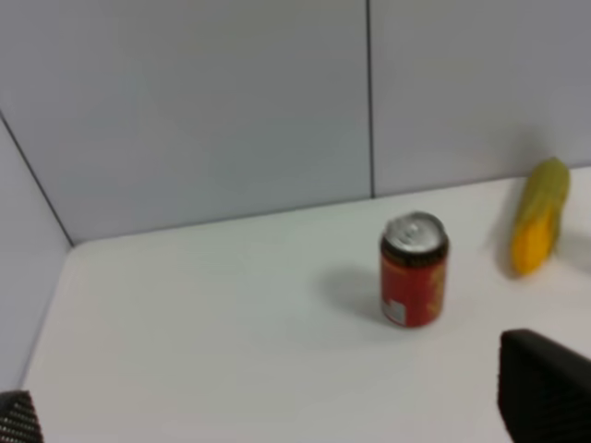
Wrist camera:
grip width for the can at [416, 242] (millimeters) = 58
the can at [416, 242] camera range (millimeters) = 495
